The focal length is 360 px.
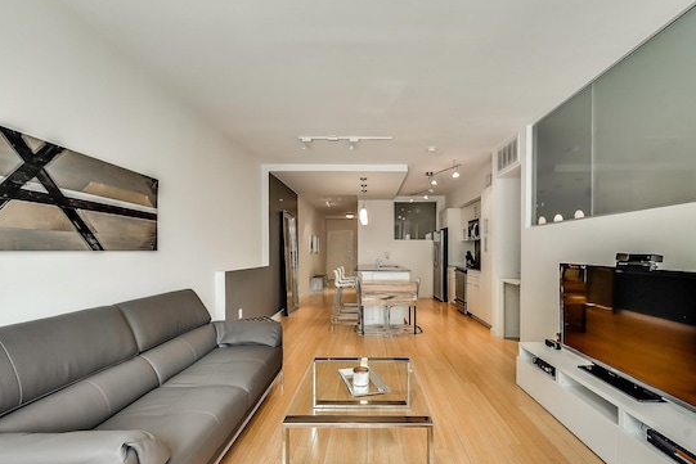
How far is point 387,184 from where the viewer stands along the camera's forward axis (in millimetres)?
7386

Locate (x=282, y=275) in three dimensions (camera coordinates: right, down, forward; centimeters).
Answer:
(-128, 88, 732)

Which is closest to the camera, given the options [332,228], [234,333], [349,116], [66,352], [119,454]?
[119,454]

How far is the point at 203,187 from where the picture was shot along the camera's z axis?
13.7 ft

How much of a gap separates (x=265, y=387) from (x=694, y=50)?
3.66 metres

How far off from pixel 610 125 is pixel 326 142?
3205mm

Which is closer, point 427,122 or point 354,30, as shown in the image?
point 354,30

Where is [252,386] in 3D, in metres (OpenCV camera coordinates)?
(-0.64, 1.06, 2.49)

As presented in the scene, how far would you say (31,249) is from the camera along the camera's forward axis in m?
2.03

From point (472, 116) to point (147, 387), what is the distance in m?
3.83

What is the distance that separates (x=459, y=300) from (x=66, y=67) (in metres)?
7.11

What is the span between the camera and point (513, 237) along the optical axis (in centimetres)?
543

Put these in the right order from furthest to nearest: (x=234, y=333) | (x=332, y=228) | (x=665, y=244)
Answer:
(x=332, y=228), (x=234, y=333), (x=665, y=244)

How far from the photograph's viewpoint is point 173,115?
11.7 feet

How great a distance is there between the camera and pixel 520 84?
10.5ft

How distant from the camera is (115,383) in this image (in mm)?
2047

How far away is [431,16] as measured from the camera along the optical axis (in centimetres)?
234

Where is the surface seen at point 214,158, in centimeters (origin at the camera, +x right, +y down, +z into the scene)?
(-157, -86, 447)

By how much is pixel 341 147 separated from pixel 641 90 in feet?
11.3

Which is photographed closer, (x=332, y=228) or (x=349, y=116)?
(x=349, y=116)

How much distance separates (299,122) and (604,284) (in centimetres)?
335

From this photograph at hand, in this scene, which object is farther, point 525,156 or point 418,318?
point 418,318

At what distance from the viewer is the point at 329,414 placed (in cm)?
198
